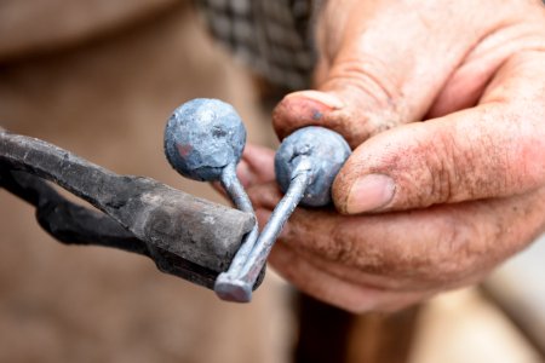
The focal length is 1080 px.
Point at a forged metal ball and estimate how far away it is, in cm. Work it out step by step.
Position in the image: (204, 138)
Edge pixels: (178, 172), (229, 104)
Apparent span = √((229 - 178)² + (172 - 104)²) = 85 px
Actual span ≈ 2.6 cm
Distance from the camera = focal length · actual span / apparent span = 1080 · 2.6 / 85 = 33.0 cm
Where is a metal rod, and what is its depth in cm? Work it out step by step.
Position in the image: (264, 241)
Edge pixels: (228, 299), (309, 161)
Apparent span = √((309 - 228)² + (299 - 161)²) = 160 px
Actual span ≈ 4.2 cm
Distance from the camera = focal length · actual span / apparent span = 1080 · 4.2 / 160 = 28.4 cm
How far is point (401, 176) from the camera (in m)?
0.342
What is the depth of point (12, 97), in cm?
47.1
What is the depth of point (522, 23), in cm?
38.1
